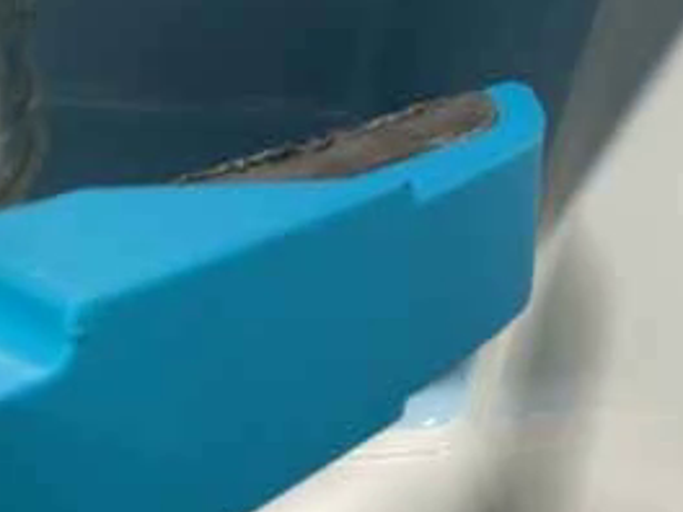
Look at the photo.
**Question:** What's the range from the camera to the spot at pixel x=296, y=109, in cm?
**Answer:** The camera is 36.1 cm from the spot at pixel x=296, y=109.

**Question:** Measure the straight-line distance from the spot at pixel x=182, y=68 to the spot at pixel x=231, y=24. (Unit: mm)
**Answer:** It comes to 20 mm.

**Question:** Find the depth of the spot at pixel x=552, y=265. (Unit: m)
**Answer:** About 0.225 m.

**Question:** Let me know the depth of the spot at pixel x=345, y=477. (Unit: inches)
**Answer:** The depth is 10.4 in.

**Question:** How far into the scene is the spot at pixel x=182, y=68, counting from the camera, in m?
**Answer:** Its depth is about 0.347 m.

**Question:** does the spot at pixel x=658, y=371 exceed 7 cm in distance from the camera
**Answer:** yep

